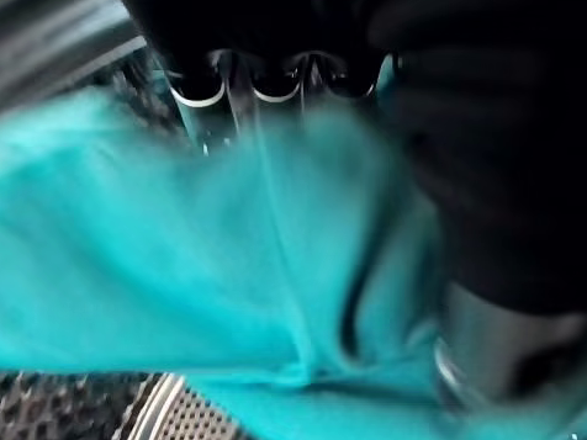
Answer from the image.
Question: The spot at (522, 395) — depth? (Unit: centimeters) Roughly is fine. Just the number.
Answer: 10

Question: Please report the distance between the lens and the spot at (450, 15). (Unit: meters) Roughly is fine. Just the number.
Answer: 0.06

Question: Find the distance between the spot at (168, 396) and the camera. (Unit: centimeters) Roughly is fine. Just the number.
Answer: 45

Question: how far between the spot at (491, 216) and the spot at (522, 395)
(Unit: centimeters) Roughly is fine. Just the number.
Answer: 6

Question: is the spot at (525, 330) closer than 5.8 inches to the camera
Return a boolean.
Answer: True

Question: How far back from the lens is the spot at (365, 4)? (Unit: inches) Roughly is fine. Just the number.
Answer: 3

